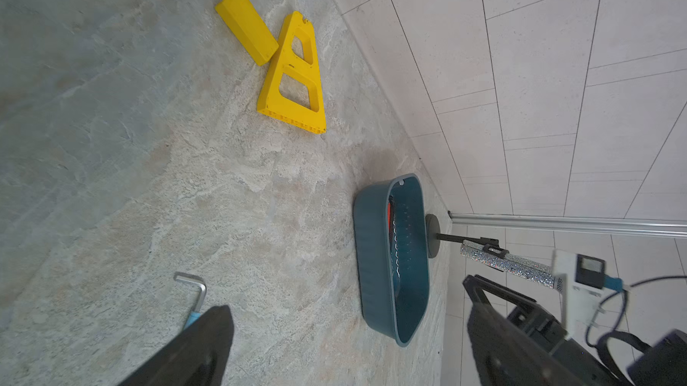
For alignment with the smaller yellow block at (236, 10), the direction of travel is left.
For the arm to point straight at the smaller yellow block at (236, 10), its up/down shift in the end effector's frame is 0.10 m up.
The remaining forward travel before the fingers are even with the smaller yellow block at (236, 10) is 0.21 m.
